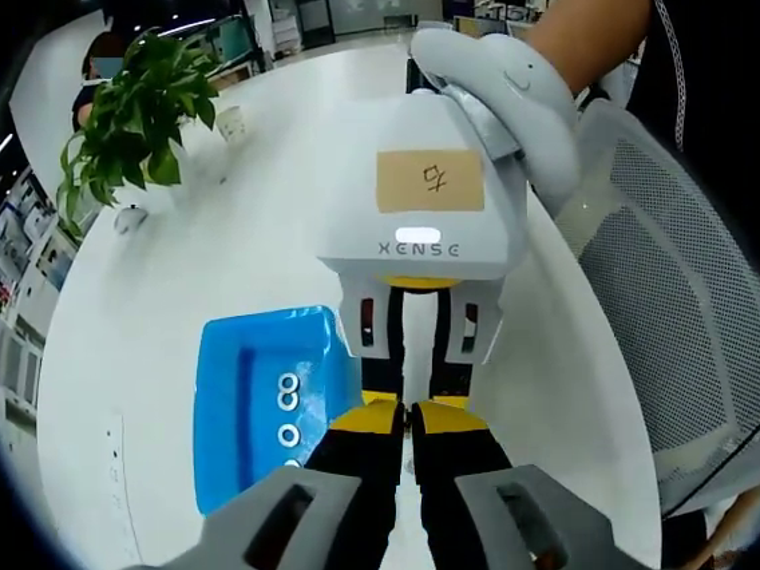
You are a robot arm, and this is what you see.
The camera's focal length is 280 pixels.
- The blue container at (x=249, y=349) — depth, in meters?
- 0.230 m.
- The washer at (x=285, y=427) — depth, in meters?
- 0.190 m.
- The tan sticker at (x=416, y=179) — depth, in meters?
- 0.065 m.
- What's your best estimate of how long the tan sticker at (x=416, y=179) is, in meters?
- 0.025 m.
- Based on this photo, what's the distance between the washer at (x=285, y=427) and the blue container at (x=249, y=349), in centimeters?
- 8.3 cm.
